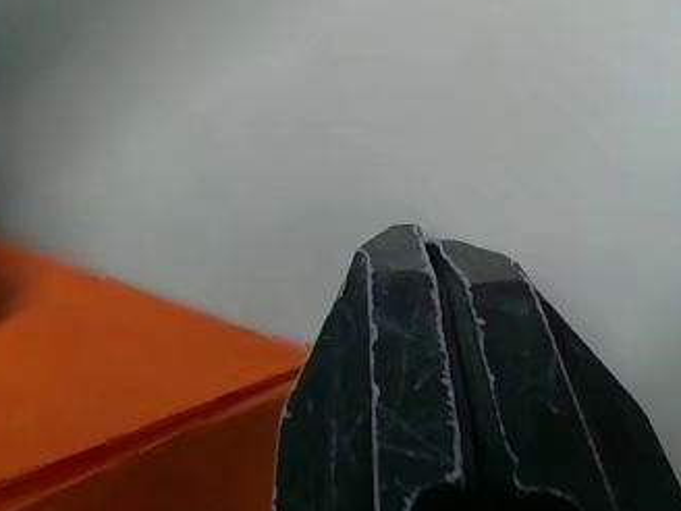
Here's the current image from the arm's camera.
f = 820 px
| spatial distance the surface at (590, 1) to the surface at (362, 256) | 7.5 cm |
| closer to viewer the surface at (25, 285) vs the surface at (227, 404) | The surface at (227, 404) |
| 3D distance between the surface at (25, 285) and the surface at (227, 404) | 3.9 cm |
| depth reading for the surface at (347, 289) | 8.1 cm |
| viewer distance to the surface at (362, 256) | 8.6 cm |
